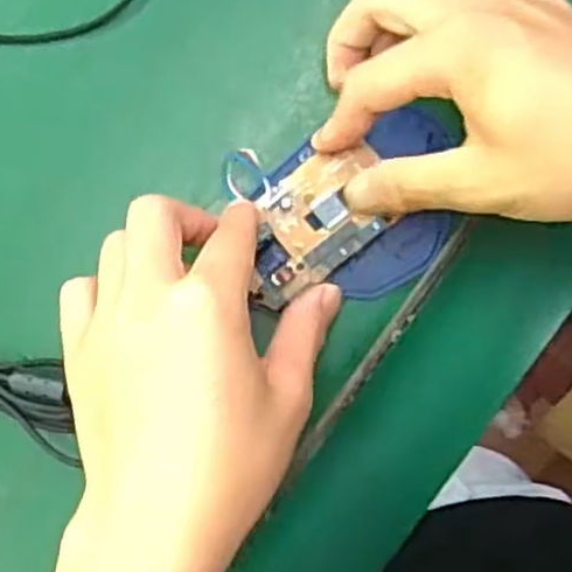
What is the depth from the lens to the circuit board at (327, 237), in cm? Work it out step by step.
Opposite edges: (365, 142), (260, 307)
Physical size across the line of sight ~ 8.4 cm
Apparent size = sqrt((365 - 260)**2 + (307 - 142)**2) = 196 px
Focal length ~ 870 px
Depth = focal length * physical size / apparent size = 870 * 8.4 / 196 = 37.3 cm
